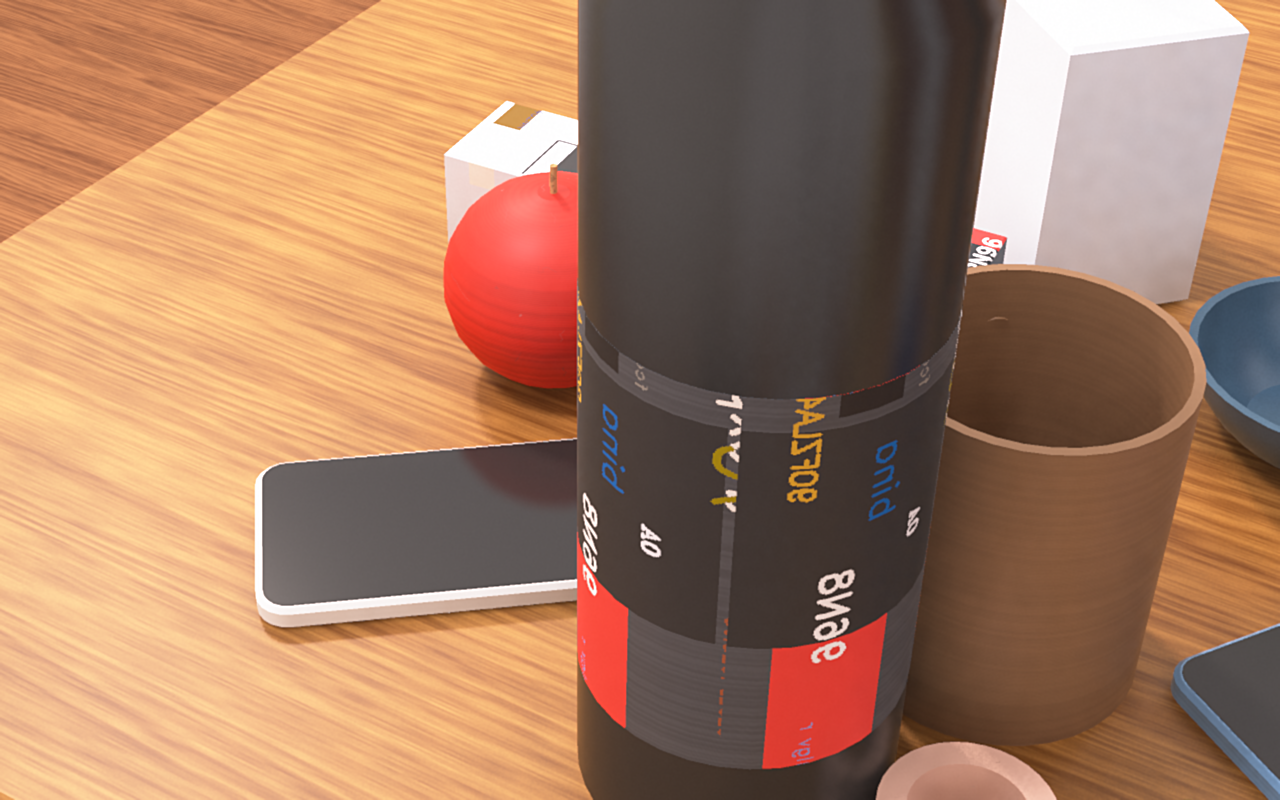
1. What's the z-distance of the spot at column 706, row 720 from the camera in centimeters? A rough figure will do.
47
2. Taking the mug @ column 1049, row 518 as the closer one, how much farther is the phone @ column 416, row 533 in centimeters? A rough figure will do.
10
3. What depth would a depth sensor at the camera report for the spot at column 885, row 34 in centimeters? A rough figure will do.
37
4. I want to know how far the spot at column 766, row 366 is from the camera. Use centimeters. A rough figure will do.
41
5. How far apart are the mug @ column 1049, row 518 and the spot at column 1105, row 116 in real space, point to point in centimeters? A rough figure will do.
21
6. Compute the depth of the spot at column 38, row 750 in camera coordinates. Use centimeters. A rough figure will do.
54
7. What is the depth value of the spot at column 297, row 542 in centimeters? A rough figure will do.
59
